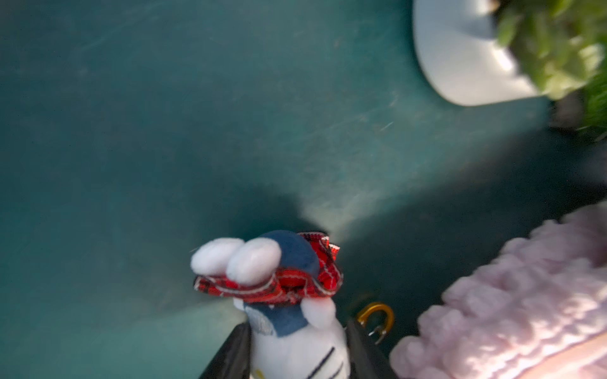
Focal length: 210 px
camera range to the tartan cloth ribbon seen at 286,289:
0.082 m.
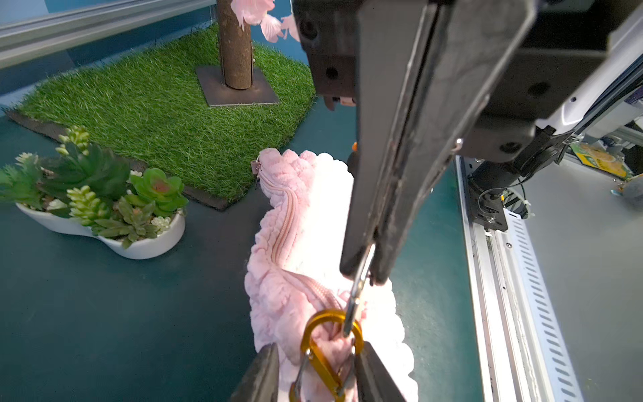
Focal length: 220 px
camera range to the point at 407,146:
0.065 m.
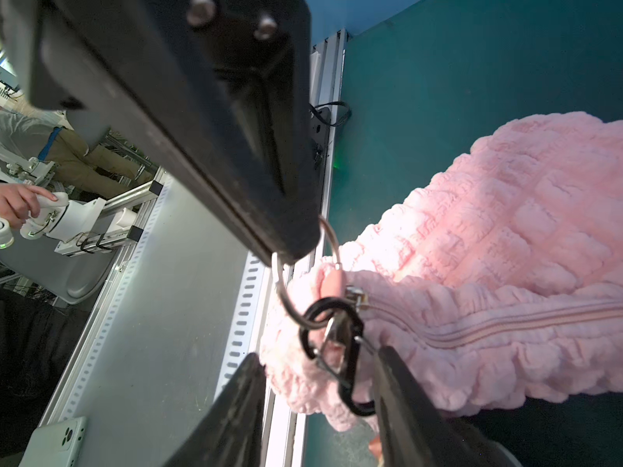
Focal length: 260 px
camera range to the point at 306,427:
0.251 m.
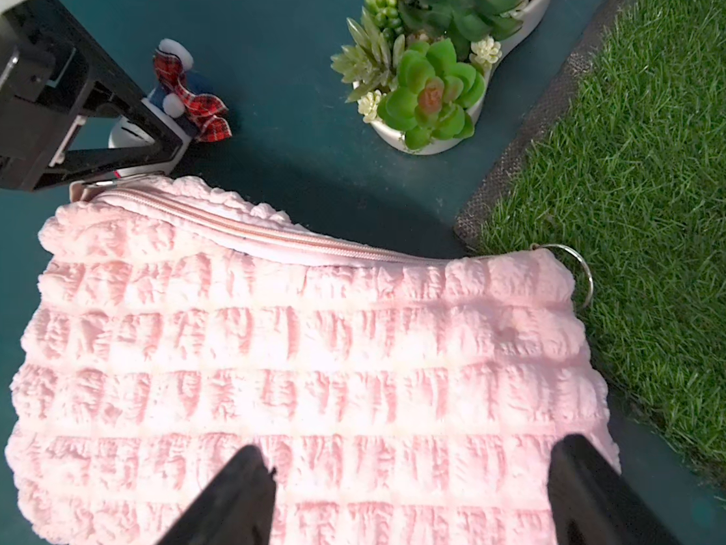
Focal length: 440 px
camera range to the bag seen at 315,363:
0.213 m.
